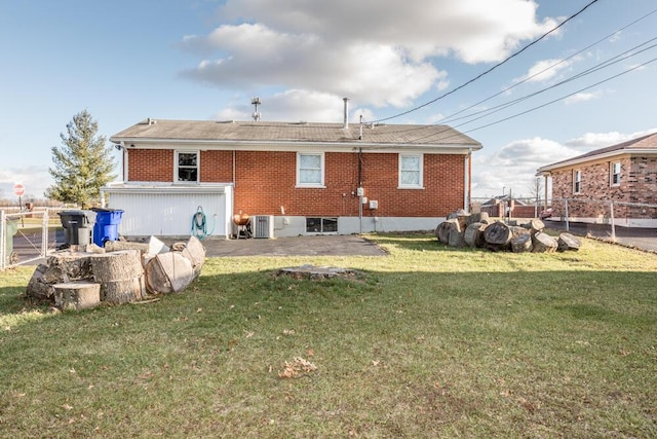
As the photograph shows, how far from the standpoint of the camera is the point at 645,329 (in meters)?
4.35

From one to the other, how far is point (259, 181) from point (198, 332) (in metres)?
11.5

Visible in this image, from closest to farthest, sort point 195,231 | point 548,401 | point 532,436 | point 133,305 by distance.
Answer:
point 532,436 < point 548,401 < point 133,305 < point 195,231

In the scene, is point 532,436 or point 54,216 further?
point 54,216

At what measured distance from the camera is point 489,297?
5859 mm

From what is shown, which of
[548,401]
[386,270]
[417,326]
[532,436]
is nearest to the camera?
[532,436]

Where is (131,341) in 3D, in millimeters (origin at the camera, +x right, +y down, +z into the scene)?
(-2015, 1252, 4012)

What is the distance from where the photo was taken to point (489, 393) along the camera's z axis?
115 inches

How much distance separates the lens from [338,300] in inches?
222

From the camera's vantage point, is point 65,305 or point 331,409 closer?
point 331,409

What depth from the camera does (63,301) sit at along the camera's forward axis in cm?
508

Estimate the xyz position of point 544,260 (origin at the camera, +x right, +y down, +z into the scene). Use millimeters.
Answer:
(5185, 985, 9391)

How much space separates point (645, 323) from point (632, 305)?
0.90 metres

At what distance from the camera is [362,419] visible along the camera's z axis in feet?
8.39

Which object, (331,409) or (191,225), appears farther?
(191,225)

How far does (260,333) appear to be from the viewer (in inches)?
169

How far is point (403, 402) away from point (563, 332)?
2.52 m

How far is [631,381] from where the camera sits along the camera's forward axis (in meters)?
3.07

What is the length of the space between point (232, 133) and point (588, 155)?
18599 mm

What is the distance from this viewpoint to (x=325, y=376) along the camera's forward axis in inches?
126

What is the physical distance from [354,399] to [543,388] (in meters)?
1.46

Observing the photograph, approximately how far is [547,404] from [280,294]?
3894mm

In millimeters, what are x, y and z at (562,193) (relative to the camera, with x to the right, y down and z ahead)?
(14732, -1619, 24688)
